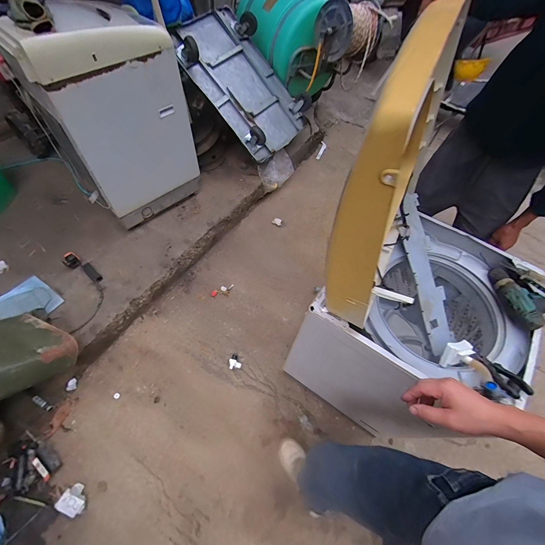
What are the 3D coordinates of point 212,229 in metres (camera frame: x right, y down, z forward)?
(-0.381, -0.263, 1.730)

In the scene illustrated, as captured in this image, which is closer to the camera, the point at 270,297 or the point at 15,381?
the point at 15,381

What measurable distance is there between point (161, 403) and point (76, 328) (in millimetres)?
550

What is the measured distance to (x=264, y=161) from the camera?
194.3 cm

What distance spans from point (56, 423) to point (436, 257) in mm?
1627

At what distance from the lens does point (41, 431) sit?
112.0cm

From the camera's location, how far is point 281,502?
3.747ft

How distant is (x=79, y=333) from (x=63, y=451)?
1.601ft

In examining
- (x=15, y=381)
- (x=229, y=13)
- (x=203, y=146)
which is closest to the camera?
(x=15, y=381)

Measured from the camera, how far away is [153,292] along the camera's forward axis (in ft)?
4.795

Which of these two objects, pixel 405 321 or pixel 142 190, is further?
pixel 142 190

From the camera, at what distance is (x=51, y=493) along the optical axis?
41.16 inches

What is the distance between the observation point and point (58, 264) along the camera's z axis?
4.848ft

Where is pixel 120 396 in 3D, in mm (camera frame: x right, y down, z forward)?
(-708, 577, 1256)

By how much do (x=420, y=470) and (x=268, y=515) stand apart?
0.873 m

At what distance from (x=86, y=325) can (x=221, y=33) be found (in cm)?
205.1

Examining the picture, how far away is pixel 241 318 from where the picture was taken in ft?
4.979

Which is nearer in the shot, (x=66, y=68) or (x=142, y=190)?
(x=66, y=68)

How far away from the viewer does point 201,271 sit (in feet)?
5.426

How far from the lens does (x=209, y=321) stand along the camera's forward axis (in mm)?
1485

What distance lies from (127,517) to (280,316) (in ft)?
3.534

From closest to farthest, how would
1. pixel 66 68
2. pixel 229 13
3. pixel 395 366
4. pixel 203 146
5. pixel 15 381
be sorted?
pixel 395 366 < pixel 15 381 < pixel 66 68 < pixel 203 146 < pixel 229 13

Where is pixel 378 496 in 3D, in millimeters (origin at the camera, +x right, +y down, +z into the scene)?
(218, 467, 582)
